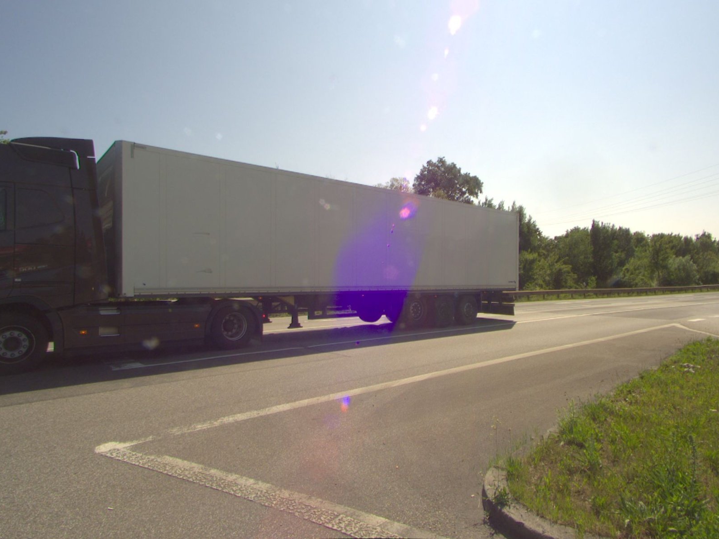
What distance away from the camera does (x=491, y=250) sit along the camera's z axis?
15.7 meters

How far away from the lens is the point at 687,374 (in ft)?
20.8

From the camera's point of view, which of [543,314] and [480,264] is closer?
[480,264]

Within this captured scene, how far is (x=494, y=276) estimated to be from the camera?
1581 centimetres

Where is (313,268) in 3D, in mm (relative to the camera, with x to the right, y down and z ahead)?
(-1138, -13, 11020)

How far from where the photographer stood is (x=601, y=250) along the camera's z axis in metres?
64.9

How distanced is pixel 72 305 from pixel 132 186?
2.37 metres

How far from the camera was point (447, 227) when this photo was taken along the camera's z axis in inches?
560

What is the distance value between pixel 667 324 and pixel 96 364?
16709 mm

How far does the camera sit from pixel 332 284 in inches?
449

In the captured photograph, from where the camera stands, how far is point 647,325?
48.2 ft

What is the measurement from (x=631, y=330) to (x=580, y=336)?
248cm

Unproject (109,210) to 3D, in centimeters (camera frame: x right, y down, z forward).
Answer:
(-504, -114, 908)

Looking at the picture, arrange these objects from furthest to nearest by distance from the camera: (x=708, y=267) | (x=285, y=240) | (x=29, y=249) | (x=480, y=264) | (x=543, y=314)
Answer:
(x=708, y=267) → (x=543, y=314) → (x=480, y=264) → (x=285, y=240) → (x=29, y=249)

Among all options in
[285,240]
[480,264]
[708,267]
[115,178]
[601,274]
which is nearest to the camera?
[115,178]

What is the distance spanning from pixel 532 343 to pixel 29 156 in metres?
10.6

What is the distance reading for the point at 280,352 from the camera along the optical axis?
369 inches

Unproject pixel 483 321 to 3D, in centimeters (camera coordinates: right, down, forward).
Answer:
(466, 189, 1635)

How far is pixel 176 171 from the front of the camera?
9.02m

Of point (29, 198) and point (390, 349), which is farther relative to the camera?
point (390, 349)

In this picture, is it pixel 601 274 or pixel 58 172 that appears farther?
pixel 601 274

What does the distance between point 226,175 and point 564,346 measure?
8.52 m

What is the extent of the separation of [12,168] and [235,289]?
4.25 metres
